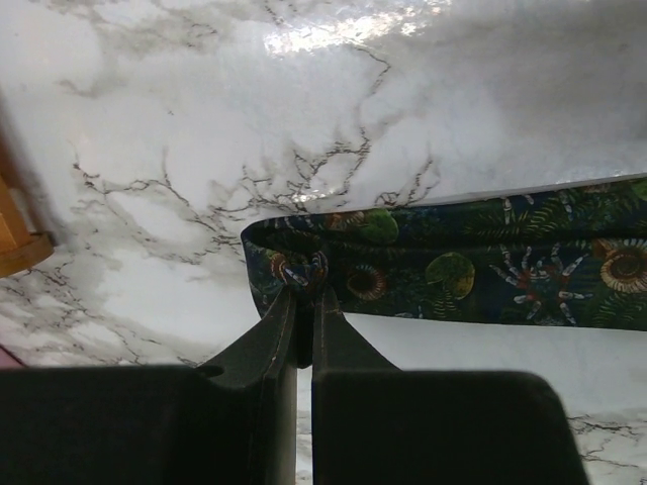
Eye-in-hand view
Tell me the distance between the camera and the spot at pixel x=550, y=103. I need it in metres. No need to be exact.
=> about 0.12 m
What's the depth to the spot at pixel x=82, y=274? I need it in metres. No need to be exact.
=> about 0.23 m
Give the depth of the spot at pixel x=385, y=139 relative to the camera. I need it in metres. No need to be exact.
=> about 0.14 m
The spot at pixel x=306, y=86 is it farther from camera than the spot at pixel x=550, y=86? Reply YES or NO.
=> YES
